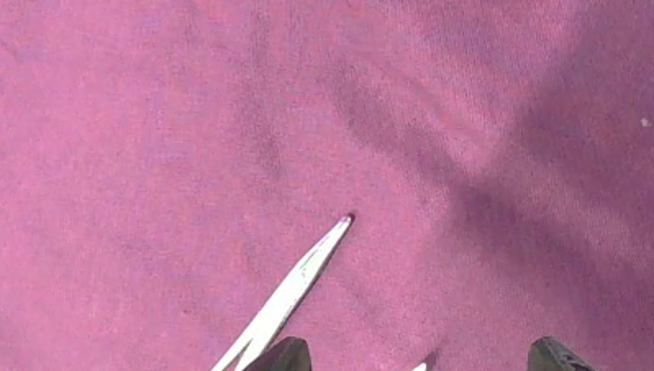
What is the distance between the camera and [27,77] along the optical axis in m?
0.257

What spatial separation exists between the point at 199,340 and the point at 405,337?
0.075 m

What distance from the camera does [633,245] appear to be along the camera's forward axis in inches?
6.68

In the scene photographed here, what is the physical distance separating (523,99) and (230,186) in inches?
3.70

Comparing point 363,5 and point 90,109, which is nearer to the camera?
point 363,5

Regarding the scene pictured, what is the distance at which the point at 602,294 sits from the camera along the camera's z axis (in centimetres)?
17.4

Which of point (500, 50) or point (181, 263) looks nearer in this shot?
point (500, 50)

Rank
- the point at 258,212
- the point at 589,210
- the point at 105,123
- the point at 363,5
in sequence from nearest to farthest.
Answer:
the point at 589,210 < the point at 363,5 < the point at 258,212 < the point at 105,123

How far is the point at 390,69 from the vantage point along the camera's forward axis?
7.69 inches

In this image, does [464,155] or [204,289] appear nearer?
[464,155]

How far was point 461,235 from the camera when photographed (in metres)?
0.191

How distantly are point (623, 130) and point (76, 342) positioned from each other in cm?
20.2

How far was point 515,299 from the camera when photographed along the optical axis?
0.610 feet

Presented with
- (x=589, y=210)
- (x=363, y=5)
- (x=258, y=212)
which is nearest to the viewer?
(x=589, y=210)

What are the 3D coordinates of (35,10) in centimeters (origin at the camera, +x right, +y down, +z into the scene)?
(-9.3, -5.6, 25.1)

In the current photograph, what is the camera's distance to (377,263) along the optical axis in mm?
204

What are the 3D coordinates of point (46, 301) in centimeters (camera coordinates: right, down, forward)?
(-10.1, 4.3, 26.9)

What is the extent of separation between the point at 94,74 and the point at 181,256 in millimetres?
64

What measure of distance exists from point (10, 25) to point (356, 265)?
144 mm

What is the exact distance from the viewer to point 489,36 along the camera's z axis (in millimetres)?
182

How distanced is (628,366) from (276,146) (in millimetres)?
117

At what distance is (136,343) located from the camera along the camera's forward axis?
9.89 inches

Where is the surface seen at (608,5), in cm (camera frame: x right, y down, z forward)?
(6.7, -4.3, 16.7)
